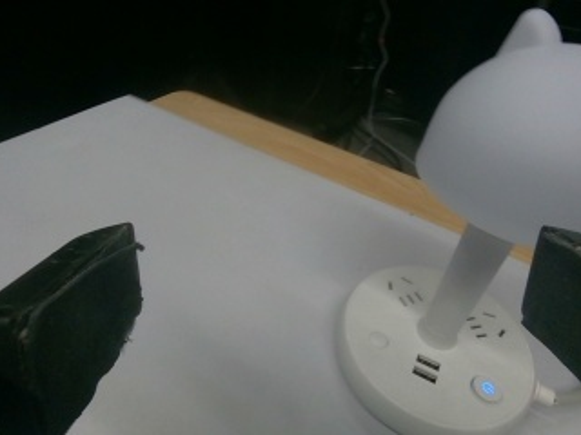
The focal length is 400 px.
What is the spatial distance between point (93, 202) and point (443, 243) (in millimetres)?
316

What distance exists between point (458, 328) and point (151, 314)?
0.197 metres

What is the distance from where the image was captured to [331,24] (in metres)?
1.470

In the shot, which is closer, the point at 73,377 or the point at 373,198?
the point at 73,377

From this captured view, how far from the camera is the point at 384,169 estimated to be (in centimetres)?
47.2

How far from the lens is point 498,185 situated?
0.448 ft

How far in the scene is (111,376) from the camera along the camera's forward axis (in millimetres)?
235

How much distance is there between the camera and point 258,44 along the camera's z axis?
4.201 ft

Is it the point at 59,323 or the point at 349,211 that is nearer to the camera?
the point at 59,323

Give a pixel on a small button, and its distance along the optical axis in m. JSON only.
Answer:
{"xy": [489, 388], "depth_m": 0.214}

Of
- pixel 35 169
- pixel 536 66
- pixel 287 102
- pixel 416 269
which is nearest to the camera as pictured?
pixel 536 66

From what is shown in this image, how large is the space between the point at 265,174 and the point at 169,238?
5.01 inches

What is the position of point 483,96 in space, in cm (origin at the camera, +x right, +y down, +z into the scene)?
(7.0, -4.4, 14.2)

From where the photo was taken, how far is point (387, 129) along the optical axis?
1.828 m

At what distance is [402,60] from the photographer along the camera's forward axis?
167.2 cm

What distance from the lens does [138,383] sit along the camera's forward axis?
23.3 centimetres

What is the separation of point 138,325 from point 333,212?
193mm

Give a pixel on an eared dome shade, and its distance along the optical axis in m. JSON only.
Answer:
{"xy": [552, 127], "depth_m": 0.127}

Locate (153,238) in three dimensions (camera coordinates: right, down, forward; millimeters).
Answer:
(-113, 17, 326)
